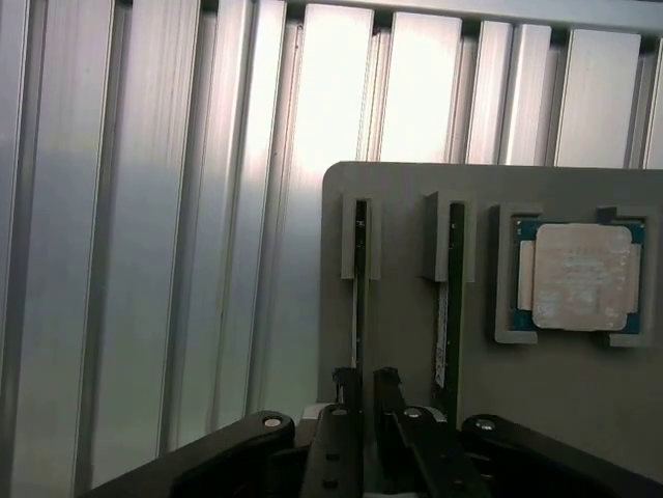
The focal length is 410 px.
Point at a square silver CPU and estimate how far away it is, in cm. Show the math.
Location: (580, 276)
Edge pixels: (582, 330), (589, 223)
Size in the image = √((589 - 582)² + (330 - 223)²) = 107 px
Actual size ≈ 4.3 cm
Depth = focal length · actual size / size in the image = 410 · 4.3 / 107 = 16.5 cm
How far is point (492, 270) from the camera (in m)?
0.17
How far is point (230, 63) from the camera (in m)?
0.18
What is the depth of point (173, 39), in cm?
18.5
